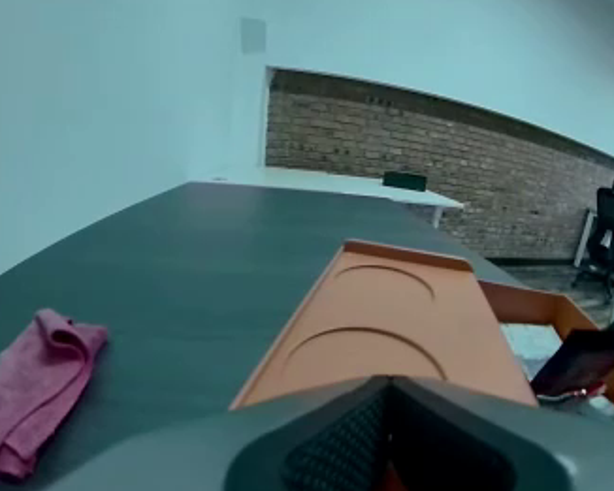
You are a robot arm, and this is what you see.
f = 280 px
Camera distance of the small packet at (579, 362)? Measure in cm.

11.3 centimeters.

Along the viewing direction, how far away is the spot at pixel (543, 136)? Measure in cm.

174.6 centimeters.

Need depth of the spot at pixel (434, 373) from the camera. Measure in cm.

12.6 centimeters.

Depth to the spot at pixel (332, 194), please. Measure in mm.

1033 millimeters.

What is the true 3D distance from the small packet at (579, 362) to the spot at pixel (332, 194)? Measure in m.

0.958 meters.

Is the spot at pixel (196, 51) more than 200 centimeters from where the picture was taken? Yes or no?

No.

